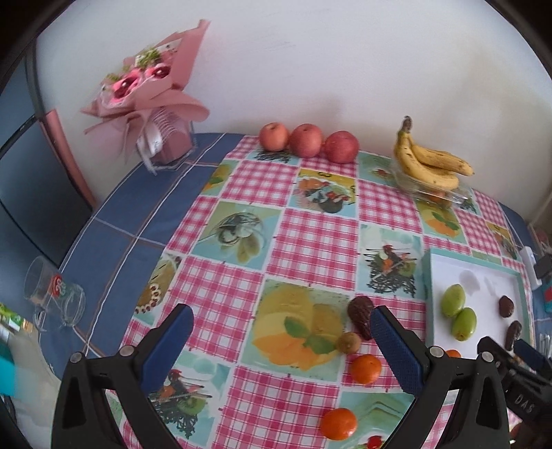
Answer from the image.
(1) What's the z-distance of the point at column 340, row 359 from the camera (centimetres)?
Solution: About 21 centimetres.
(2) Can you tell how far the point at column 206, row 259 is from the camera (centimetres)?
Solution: About 29 centimetres.
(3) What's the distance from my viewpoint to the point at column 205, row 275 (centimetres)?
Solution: About 28 centimetres.
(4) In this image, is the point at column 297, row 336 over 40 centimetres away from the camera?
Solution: No.
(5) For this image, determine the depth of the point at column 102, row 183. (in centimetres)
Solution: About 62 centimetres.
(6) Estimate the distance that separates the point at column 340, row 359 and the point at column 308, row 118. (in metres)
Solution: About 0.49 metres.
